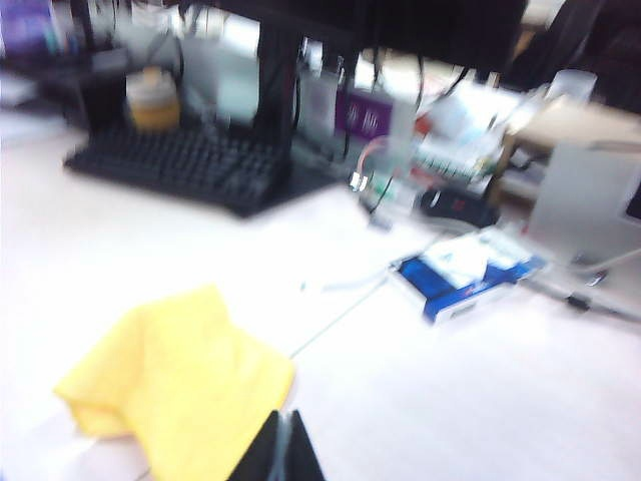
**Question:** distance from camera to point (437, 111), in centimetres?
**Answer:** approximately 75.4 cm

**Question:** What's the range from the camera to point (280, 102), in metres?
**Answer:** approximately 0.711 m

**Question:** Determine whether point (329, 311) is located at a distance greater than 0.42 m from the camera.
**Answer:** yes

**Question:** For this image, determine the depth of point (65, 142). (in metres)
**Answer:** approximately 0.873 m

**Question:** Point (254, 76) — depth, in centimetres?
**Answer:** approximately 87.7 cm

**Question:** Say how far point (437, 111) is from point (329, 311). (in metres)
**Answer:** approximately 0.412 m

